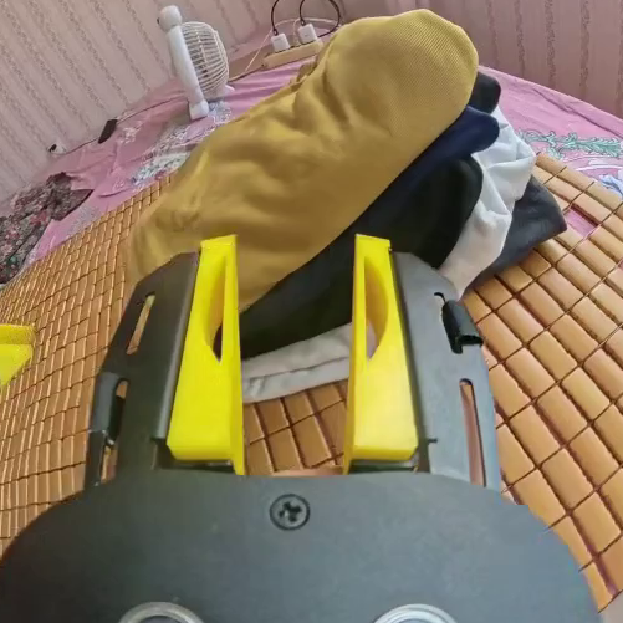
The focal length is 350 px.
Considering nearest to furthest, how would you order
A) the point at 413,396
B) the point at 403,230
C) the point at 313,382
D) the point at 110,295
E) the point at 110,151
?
the point at 413,396 → the point at 403,230 → the point at 313,382 → the point at 110,295 → the point at 110,151

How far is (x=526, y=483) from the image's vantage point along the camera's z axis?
0.201m

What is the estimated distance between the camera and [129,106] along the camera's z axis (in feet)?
4.383

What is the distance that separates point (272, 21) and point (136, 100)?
2.638 feet

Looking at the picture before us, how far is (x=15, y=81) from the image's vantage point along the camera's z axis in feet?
3.492

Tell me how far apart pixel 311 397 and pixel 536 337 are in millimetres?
189

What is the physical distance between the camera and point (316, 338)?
0.915 ft

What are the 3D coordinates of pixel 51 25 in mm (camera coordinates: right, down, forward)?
(-1230, -1266, 957)

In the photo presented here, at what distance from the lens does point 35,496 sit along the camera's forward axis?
32.1 cm

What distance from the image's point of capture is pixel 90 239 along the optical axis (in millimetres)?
641

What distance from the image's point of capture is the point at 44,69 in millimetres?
1092

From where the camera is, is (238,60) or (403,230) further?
(238,60)

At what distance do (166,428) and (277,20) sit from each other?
1.925 m

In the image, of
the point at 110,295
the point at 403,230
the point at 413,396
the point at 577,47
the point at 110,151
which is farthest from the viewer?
the point at 110,151

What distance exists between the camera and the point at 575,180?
0.297 metres

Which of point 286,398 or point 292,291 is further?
point 286,398

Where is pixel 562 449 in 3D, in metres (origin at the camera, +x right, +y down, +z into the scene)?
(0.172, 0.103, 0.201)

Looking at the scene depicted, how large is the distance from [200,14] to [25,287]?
1.485 metres

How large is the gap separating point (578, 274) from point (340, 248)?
22.1cm

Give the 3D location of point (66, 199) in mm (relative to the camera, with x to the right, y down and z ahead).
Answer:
(-748, -309, 858)

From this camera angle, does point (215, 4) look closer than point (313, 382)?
No

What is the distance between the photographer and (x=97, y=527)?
0.151 ft

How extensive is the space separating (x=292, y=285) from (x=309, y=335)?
5.6cm
